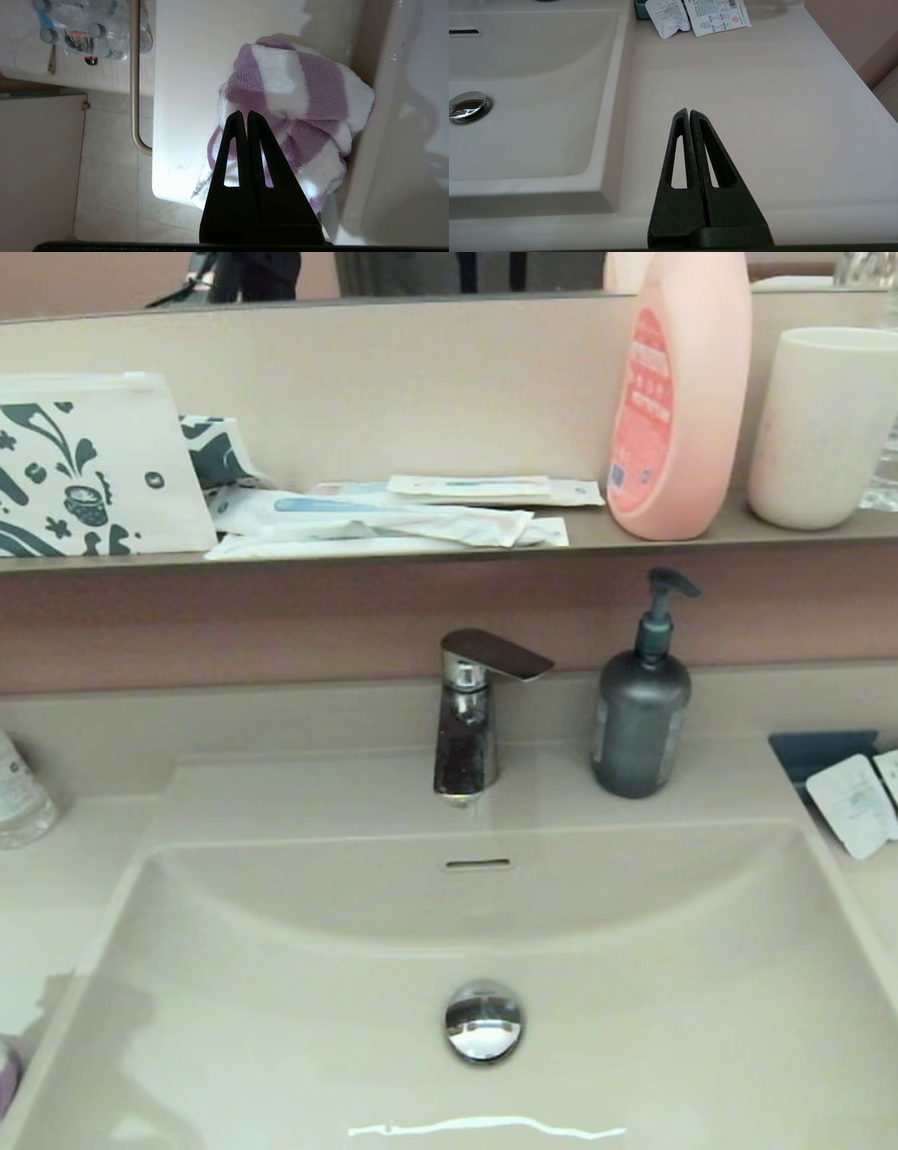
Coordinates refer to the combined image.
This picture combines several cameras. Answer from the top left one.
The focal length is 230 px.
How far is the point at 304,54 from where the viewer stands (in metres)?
0.16

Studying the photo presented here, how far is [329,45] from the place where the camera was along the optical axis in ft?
0.72

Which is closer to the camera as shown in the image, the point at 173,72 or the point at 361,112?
the point at 361,112

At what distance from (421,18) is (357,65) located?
5.3 centimetres

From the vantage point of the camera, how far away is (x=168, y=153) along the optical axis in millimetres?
293

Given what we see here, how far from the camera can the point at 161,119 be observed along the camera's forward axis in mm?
288

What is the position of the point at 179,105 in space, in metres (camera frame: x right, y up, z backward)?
(-0.055, 0.028, -0.279)

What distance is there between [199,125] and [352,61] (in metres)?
0.17

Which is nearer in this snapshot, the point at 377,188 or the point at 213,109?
the point at 377,188

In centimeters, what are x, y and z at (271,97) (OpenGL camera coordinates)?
(3.2, 2.1, -15.6)

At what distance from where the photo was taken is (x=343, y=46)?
0.21m

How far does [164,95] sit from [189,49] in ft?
0.21

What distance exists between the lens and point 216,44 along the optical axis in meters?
0.25

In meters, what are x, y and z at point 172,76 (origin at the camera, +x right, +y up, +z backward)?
(-0.064, 0.063, -0.275)

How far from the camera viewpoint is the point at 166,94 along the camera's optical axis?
281mm

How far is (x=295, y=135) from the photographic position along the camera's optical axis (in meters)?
0.16

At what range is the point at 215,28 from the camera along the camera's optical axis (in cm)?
24.8

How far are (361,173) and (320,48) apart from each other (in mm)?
124

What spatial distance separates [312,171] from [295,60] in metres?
0.08

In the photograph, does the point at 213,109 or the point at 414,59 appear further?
the point at 213,109

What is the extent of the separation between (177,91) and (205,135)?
0.06m
